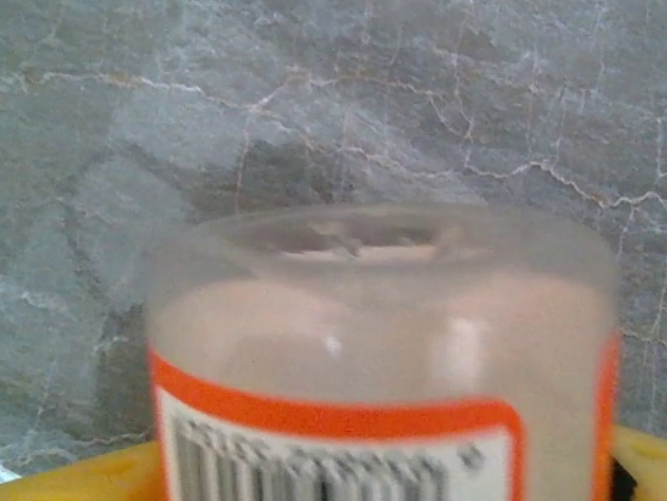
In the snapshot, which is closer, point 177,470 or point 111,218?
point 177,470

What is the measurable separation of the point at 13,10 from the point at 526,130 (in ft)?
0.322

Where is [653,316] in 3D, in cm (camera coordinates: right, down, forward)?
(7.0, 1.4, 12.0)

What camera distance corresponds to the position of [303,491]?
5.6 centimetres

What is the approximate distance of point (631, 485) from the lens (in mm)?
69

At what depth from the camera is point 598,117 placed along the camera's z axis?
11.5 centimetres

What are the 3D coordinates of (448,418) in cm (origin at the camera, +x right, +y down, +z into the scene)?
(1.1, 1.6, 5.5)

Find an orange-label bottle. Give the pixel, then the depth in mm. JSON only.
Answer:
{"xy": [379, 386], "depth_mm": 55}

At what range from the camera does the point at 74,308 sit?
108mm

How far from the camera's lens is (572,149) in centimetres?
11.5

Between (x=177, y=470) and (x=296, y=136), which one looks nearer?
(x=177, y=470)

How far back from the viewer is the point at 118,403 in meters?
0.110

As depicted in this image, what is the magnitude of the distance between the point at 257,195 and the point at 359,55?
1.32 inches

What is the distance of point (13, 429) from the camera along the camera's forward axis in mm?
109

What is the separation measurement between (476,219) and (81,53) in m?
0.080

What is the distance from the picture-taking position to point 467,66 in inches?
4.38

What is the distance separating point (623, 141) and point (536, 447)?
8.2 centimetres
